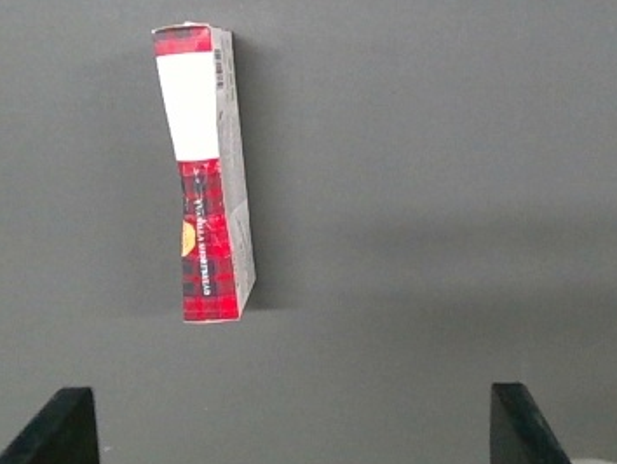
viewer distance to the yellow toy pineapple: Not found.
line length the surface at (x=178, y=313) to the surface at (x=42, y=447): 46.7 cm.
